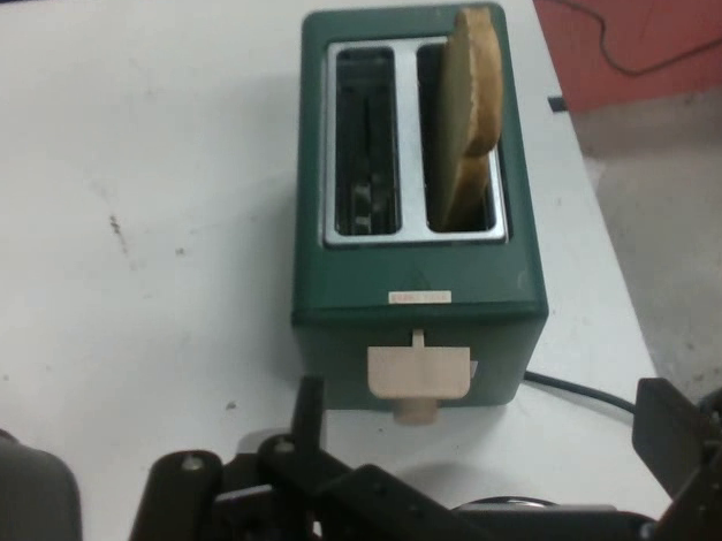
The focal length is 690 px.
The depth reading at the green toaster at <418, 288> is 34 cm.
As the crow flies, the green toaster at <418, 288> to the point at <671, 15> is 127 cm.
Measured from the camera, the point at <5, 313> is 53 cm away.
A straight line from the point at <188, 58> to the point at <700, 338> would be 105 cm long.
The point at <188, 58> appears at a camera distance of 64 cm.
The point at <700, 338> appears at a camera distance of 128 cm.
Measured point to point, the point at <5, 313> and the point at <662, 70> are 140 cm apart.
